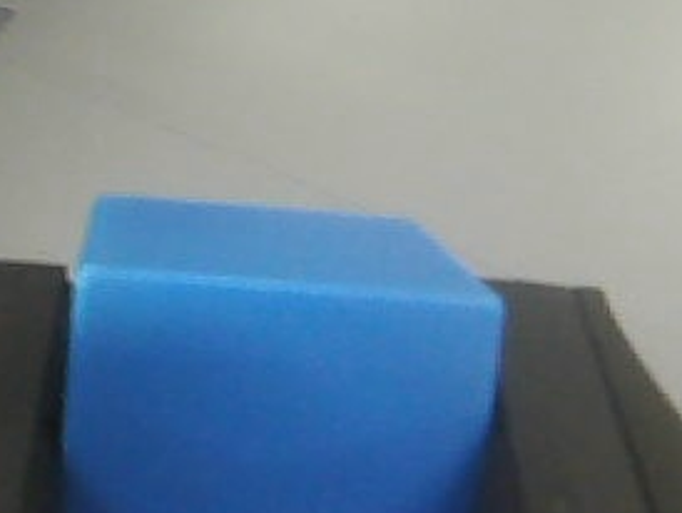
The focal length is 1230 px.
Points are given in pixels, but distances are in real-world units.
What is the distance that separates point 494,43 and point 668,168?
10.40 inches

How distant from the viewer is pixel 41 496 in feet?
0.312

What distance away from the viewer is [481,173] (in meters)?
1.450

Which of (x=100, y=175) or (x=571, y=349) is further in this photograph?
(x=100, y=175)

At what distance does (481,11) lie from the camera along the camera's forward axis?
5.329 ft

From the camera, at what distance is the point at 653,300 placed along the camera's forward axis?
1460 mm

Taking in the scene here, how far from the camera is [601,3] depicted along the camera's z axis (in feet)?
5.422

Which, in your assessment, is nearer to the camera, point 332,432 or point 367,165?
point 332,432

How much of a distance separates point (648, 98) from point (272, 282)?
152.6 cm

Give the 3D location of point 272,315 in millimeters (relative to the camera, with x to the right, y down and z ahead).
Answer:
(-6, 5, 102)

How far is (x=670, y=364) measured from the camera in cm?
151.2

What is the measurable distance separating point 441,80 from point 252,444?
1.467 m

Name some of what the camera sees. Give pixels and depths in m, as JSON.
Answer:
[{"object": "blue block", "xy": [280, 479], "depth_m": 0.107}]

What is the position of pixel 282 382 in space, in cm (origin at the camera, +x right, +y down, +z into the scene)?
(-0.5, 1.0, 10.4)

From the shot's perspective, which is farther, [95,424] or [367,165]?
[367,165]

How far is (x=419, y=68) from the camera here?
5.122 ft

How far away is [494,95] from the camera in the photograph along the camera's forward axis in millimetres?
1530

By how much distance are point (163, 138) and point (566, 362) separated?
1.340 metres
